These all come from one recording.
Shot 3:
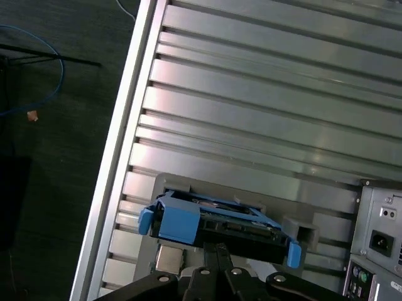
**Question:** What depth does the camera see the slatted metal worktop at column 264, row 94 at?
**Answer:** 13.4 inches.

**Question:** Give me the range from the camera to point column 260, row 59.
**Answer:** 13.5 inches.

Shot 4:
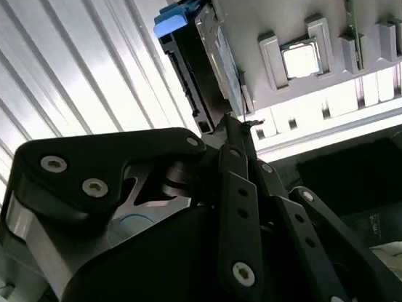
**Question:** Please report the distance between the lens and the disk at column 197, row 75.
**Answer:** 6.3 inches.

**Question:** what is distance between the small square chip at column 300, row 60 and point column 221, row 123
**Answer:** 6.8 inches.

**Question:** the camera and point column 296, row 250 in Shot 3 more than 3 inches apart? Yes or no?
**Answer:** Yes.

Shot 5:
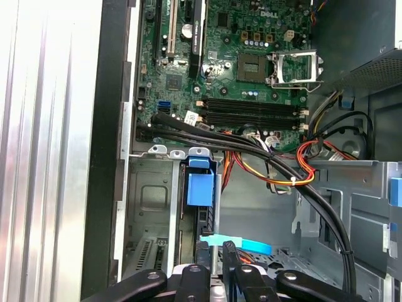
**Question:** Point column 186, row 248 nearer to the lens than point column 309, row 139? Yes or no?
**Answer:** Yes.

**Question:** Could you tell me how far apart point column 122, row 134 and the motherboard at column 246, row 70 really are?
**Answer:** 9.2 inches.

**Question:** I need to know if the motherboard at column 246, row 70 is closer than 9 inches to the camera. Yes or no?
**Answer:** No.

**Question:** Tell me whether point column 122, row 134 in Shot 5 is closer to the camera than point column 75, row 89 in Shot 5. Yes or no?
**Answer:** Yes.

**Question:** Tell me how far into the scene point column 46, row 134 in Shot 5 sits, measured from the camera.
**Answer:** 13.6 inches.

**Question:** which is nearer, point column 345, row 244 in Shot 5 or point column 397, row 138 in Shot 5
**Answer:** Point column 345, row 244 in Shot 5.

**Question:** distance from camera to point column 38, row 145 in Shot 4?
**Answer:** 3.1 inches.

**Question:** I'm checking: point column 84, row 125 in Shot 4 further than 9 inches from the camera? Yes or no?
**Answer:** Yes.

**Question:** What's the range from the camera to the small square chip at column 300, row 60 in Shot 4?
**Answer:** 11.2 inches.

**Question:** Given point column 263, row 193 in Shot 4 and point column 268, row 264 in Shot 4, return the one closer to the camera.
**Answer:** Point column 268, row 264 in Shot 4.

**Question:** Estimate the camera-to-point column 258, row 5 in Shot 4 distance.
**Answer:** 10.6 inches.

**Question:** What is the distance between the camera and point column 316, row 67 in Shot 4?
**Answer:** 11.2 inches.

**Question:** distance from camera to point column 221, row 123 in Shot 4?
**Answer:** 6.1 inches.

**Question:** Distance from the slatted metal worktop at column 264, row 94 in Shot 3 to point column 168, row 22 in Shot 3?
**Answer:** 6.6 inches.

